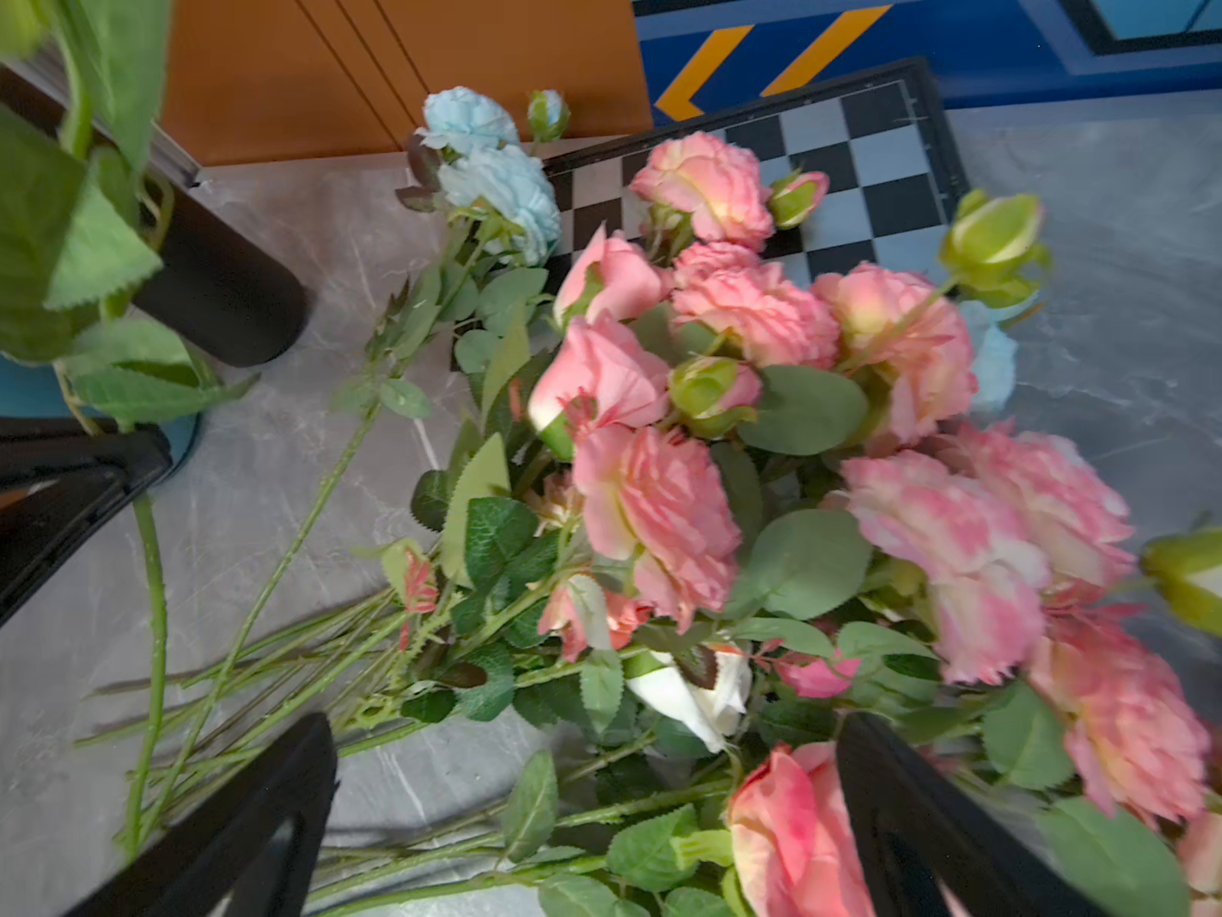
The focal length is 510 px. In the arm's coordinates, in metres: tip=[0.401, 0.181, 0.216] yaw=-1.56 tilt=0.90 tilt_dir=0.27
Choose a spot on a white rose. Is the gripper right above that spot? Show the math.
White rose: pixel (702, 697)
Spot straight below the gripper: (685, 706)
Gap right in the image ≈ 0.007 m
Gap up in the image ≈ 0.004 m
Image right, in the arm's axes = (cos(yaw), sin(yaw)) = (cos(-1.56), sin(-1.56)) = (0.011, -1.000)
Image up, in the arm's axes = (-sin(yaw), cos(yaw)) = (1.000, 0.011)
Move = gap right × image right + gap up × image up = 0.007 × (0.011, -1.000) + 0.004 × (1.000, 0.011) = (0.004, -0.007) m
Goal = tip + move = (0.401, 0.181) + (0.004, -0.007) = (0.405, 0.174) m
Distance to move = √(0.004² + (-0.007)²) = 0.008 m
Lined up (within 0.02 m)? 0.008 < 0.02, so yes
